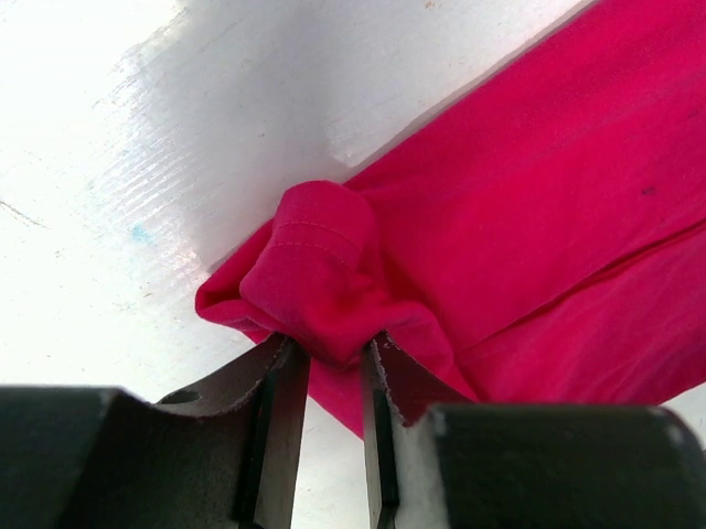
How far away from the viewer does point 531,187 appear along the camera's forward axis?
14.8 cm

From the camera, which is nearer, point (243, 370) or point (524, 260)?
point (243, 370)

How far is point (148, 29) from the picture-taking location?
101 millimetres

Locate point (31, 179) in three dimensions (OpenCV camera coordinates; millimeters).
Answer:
(-85, -23, 113)

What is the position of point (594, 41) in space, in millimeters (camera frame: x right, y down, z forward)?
(72, -67, 126)

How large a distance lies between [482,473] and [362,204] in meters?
0.11

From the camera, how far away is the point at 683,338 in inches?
8.28

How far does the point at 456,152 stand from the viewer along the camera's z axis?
0.442 feet

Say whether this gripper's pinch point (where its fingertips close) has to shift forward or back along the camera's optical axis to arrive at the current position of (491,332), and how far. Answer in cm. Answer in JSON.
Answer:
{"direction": "forward", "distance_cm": 2.9}

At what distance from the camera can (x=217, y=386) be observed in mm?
81

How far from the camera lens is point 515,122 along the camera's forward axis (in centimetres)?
13.3

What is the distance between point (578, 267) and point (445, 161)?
0.08 m

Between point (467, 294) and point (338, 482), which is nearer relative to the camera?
point (467, 294)

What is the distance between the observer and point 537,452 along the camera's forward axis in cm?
3.1

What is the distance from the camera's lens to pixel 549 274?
6.68 inches

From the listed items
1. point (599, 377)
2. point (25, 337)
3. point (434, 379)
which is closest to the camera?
point (434, 379)

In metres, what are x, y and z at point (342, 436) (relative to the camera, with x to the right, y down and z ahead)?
(-0.004, 0.079, 0.201)

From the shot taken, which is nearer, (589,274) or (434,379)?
(434,379)

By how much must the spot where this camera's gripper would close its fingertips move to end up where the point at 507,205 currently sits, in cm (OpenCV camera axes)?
(6.0, -3.9, 0.1)

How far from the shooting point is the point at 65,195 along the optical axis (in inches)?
4.61

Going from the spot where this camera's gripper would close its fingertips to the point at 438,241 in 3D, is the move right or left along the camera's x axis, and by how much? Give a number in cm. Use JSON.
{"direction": "right", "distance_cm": 3.6}

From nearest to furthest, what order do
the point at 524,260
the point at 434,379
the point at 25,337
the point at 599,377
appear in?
1. the point at 434,379
2. the point at 25,337
3. the point at 524,260
4. the point at 599,377

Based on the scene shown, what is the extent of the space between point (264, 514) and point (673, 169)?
0.18m

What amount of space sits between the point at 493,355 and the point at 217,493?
0.15 m

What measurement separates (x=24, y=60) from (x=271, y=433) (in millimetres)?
102

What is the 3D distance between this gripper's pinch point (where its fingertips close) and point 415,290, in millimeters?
32

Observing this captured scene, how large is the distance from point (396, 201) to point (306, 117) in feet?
0.13
